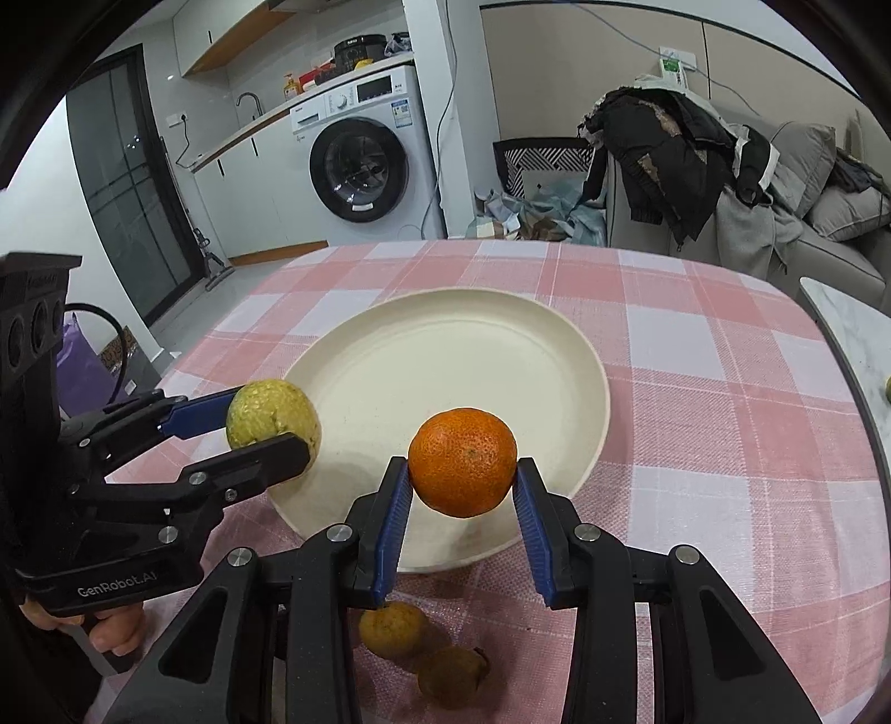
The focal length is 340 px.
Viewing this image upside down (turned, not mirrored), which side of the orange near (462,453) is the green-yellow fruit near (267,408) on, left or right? Right.
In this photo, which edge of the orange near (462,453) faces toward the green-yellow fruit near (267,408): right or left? Left.
